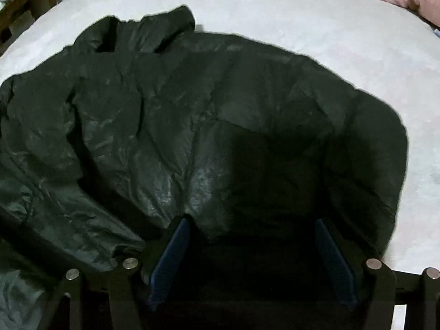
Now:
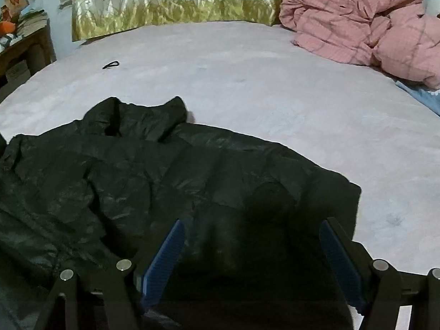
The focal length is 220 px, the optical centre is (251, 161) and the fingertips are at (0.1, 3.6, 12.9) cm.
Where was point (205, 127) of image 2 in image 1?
[215, 35]
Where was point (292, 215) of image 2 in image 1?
[331, 149]
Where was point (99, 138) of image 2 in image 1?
[88, 56]
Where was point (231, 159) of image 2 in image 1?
[247, 64]
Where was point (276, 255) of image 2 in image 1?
[305, 205]
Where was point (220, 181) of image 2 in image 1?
[231, 92]
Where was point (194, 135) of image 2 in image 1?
[199, 42]
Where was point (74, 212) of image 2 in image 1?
[50, 144]
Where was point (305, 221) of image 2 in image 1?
[348, 160]
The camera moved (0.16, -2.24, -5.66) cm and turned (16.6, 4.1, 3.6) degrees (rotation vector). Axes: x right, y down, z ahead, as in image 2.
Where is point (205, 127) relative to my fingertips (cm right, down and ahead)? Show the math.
In image 1: (215, 35)
Lens distortion: too large to triangulate
Depth by eye ~ 27.2 cm
Right of the camera ~ -5.8 cm
Down from the camera ~ -4.4 cm
From the fingertips = (right, down, depth) - fingertips = (-5.8, -4.4, 27.2) - (0.1, 3.6, 12.9) = (-5.9, -8.0, 14.3) cm
Between the fingers? no
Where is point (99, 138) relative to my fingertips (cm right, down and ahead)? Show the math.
In image 1: (88, 56)
Lens distortion: too large to triangulate
Depth by eye ~ 25.5 cm
Right of the camera ~ -21.4 cm
Down from the camera ~ -3.3 cm
From the fingertips = (right, down, depth) - fingertips = (-21.4, -3.3, 25.5) - (0.1, 3.6, 12.9) = (-21.5, -6.9, 12.6) cm
Between the fingers? no
